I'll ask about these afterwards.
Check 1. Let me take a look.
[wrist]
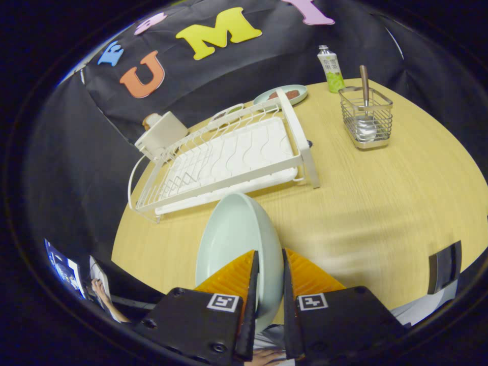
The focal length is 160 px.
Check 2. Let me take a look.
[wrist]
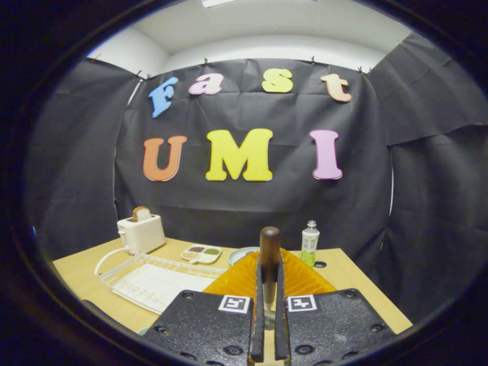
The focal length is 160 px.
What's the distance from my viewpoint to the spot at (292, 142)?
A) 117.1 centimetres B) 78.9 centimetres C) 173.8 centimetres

B

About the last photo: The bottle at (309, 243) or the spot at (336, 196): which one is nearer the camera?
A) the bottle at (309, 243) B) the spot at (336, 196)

A

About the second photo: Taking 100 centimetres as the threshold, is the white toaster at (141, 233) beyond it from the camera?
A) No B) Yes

A

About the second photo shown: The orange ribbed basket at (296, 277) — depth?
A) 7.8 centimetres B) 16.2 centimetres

A

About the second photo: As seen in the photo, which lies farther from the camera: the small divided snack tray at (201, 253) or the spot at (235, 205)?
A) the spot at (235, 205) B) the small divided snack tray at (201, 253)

A

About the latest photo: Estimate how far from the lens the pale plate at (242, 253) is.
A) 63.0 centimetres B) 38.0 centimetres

A

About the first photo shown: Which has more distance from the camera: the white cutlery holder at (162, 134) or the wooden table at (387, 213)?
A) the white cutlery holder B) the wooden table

A

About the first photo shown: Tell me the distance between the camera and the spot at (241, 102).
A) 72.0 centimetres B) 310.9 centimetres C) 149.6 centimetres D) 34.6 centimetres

A

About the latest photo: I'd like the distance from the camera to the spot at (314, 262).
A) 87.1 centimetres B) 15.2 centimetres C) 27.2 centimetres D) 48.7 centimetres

D

